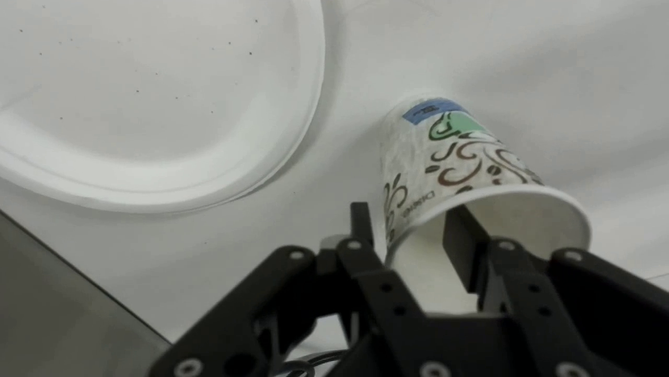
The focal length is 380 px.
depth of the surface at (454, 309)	18.9 centimeters
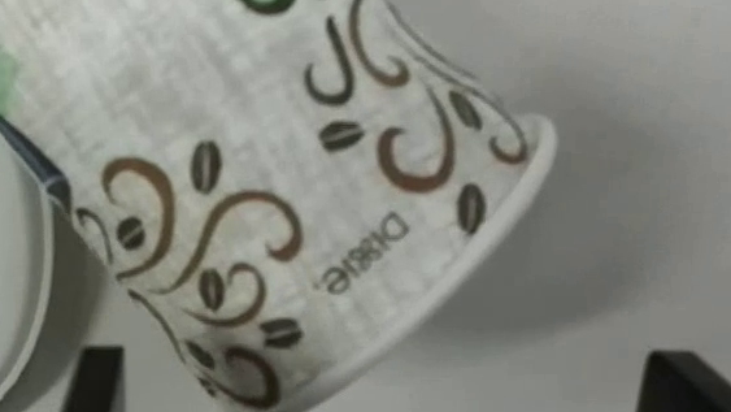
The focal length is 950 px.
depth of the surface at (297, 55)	15.4 centimeters
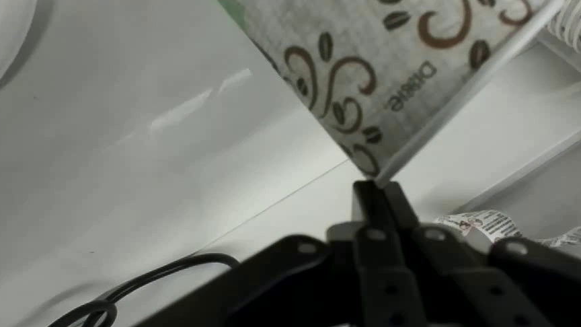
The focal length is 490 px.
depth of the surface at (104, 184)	34.9 centimeters
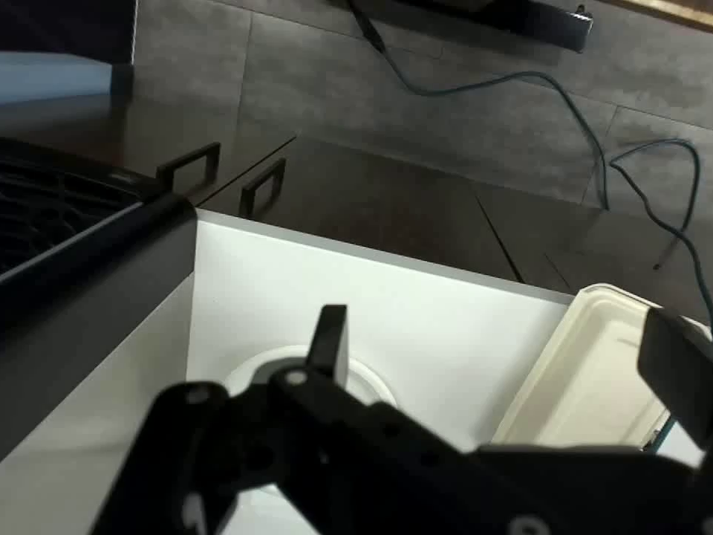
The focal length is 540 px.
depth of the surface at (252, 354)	64.5 centimeters
